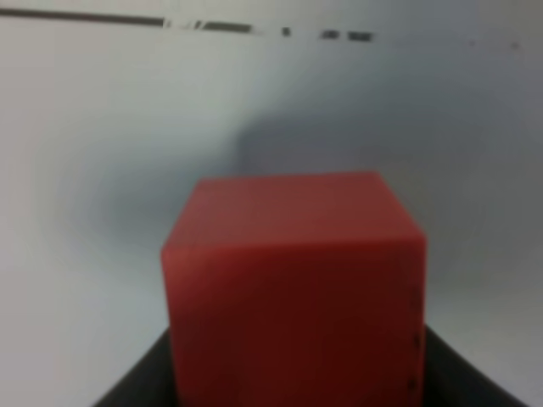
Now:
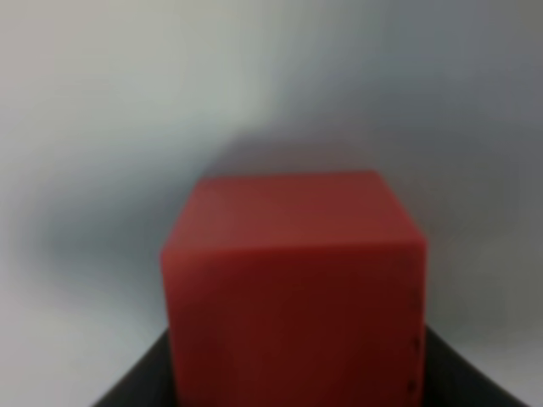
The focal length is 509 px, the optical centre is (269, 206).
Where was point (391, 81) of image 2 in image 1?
[387, 119]
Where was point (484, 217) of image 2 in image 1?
[459, 235]
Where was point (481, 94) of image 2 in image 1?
[460, 134]
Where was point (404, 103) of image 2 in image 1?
[397, 137]
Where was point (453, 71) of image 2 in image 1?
[438, 114]
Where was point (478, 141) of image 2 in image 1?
[456, 172]
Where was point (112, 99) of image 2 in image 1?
[155, 119]
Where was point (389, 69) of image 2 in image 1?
[387, 109]
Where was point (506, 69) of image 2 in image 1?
[482, 115]
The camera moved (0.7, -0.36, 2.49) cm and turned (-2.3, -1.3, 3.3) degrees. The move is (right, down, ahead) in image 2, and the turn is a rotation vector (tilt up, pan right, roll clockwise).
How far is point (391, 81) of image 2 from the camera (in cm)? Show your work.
Same point in image 1: (387, 119)
Lens distortion: small
Without the rotation = (387, 119) rotated by (2.3, 1.3, -3.3) degrees = (394, 90)
Parallax in y = 90 - 81 = 9 px, too small to triangulate
Depth ≈ 12.6 cm
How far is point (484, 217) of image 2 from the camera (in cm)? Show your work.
Same point in image 1: (459, 235)
Lens distortion: small
Without the rotation = (459, 235) rotated by (2.3, 1.3, -3.3) degrees = (473, 203)
Parallax in y = 203 - 217 = -14 px
Pixels from centre = 203 - 206 = -3 px
Depth = (focal length · move down - pixels from centre · move ahead) / parallax = (509 · (-0.36) - (-3) · 2.49) / (-14) = (-183.24 - (-7.47)) / (-14) = -175.77 / (-14) = 12.6 cm
